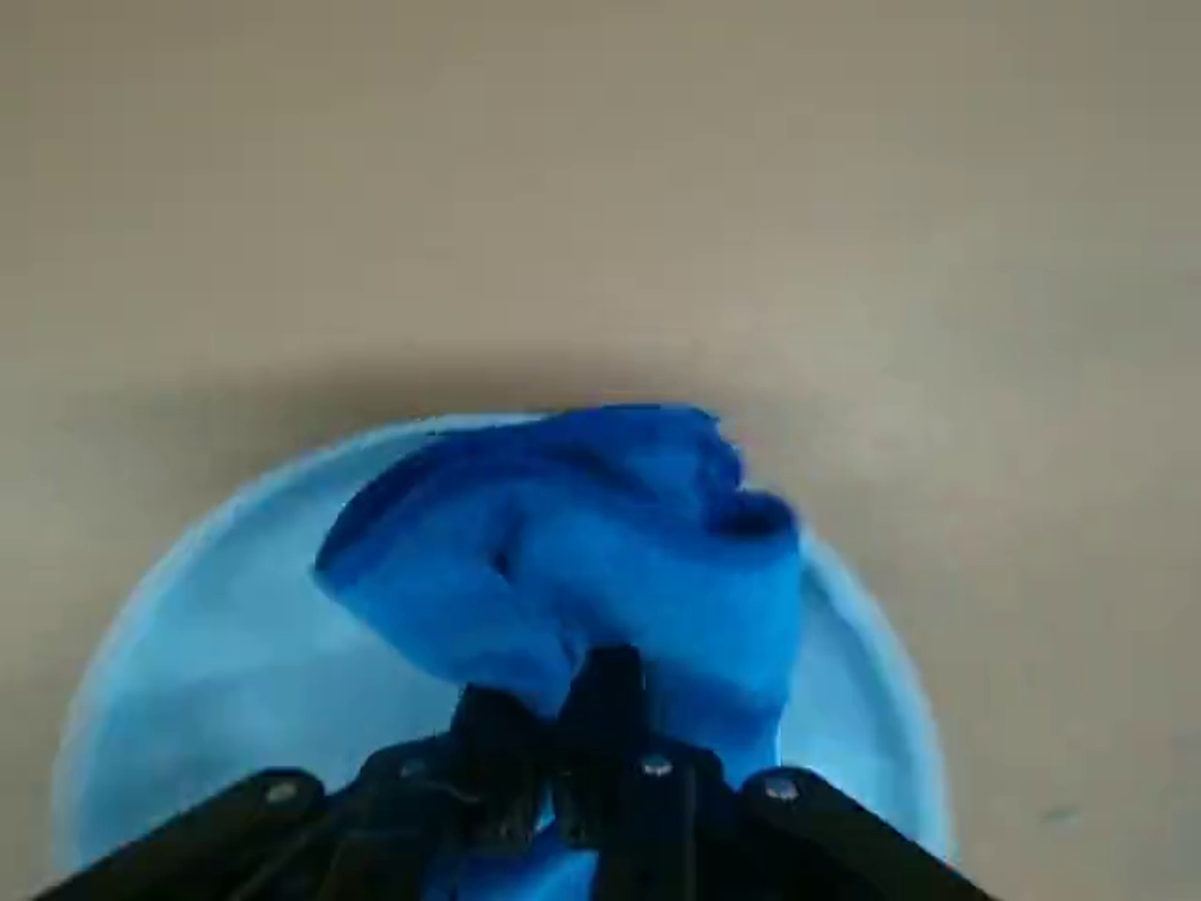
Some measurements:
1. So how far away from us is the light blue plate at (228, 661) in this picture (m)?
The camera is 0.177 m from the light blue plate at (228, 661).
